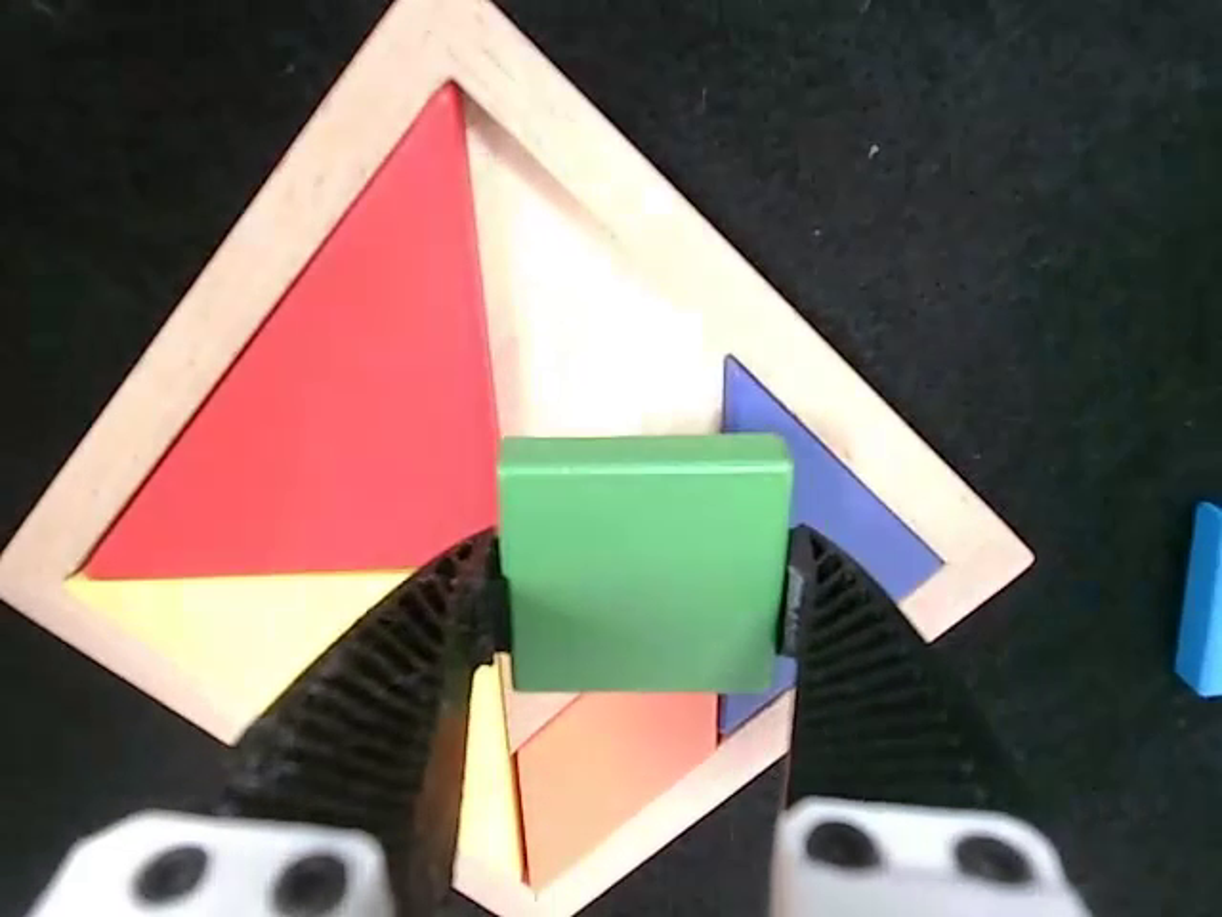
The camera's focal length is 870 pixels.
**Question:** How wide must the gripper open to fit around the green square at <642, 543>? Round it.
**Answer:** Around 4 centimetres

